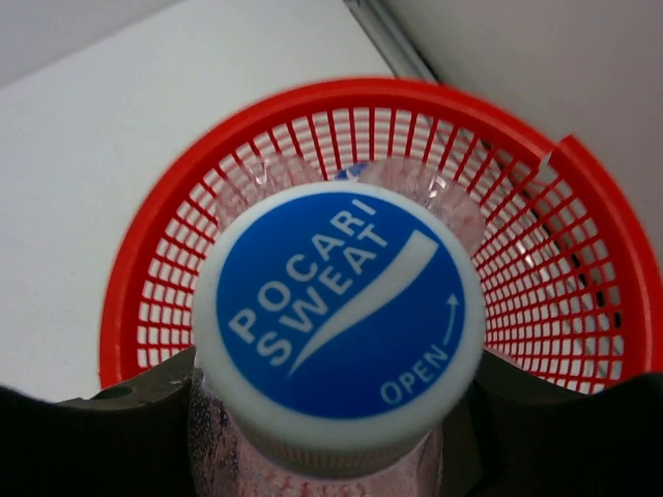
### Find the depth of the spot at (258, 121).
roughly 21.3 centimeters

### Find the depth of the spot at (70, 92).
roughly 49.6 centimeters

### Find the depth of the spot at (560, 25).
roughly 29.6 centimeters

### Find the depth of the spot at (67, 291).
roughly 42.9 centimeters

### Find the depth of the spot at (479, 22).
roughly 37.8 centimeters

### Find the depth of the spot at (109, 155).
roughly 46.8 centimeters

